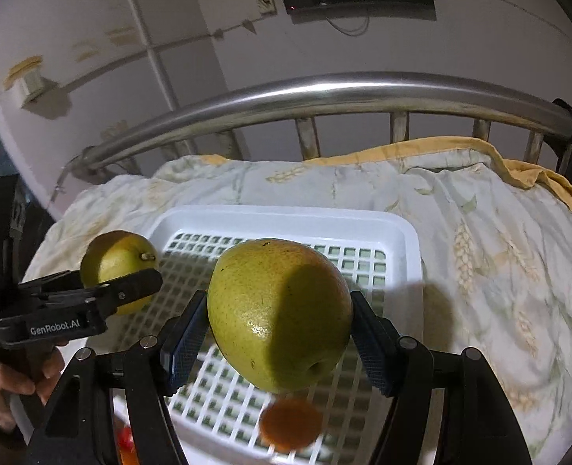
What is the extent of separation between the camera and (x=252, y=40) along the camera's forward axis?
3.367 feet

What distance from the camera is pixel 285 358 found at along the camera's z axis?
0.243 ft

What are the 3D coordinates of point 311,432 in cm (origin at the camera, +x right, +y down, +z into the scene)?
(1.7, 12.3, 11.0)

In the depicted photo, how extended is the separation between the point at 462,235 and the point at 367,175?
0.156 meters

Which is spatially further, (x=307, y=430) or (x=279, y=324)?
(x=307, y=430)

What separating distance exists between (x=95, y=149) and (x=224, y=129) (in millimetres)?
398

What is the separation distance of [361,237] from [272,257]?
16.8 centimetres

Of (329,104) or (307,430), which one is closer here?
(307,430)

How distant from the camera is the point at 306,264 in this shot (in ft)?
0.292

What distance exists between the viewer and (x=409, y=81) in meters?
0.244

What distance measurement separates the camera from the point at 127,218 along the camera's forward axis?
1.208ft

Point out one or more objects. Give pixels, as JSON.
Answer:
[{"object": "socket", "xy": [266, 2]}, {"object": "wheat-patterned quilt", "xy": [493, 252]}]

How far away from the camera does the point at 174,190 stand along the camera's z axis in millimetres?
361

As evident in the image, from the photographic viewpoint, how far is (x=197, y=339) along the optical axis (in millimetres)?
86

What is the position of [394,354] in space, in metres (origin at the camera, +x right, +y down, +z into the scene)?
(0.036, 0.040, 0.067)

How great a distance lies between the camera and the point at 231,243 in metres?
0.277

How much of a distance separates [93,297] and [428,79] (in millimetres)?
408

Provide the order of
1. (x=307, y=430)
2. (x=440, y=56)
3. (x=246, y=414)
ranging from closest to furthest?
(x=307, y=430), (x=246, y=414), (x=440, y=56)
